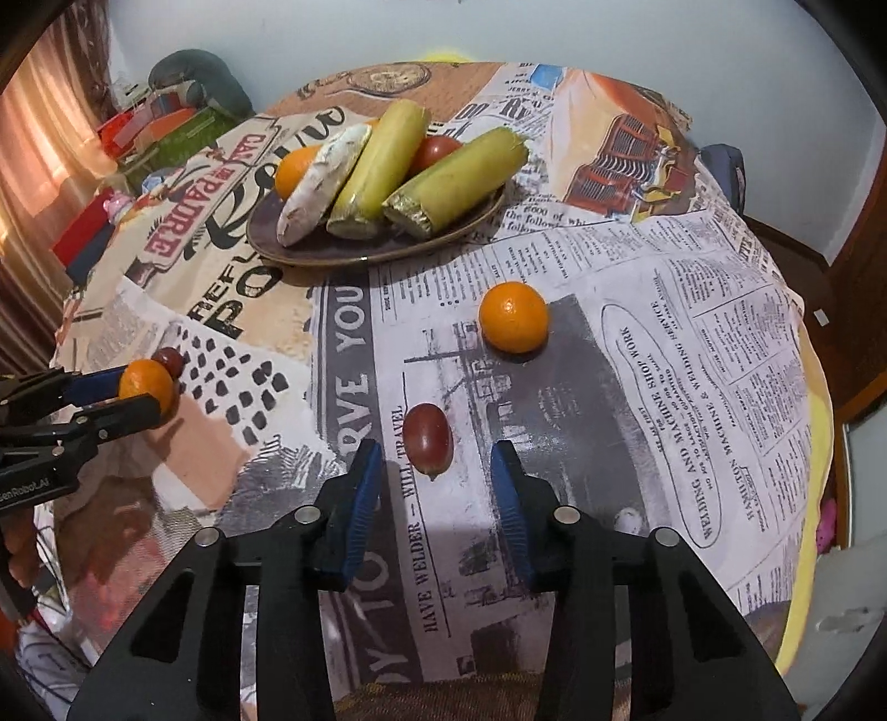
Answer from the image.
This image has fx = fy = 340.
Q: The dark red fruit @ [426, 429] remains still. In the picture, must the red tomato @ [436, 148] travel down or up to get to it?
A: down
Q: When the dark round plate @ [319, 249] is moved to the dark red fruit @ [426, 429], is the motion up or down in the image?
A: down
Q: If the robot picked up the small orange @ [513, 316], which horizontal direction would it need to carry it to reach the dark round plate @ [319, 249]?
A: left
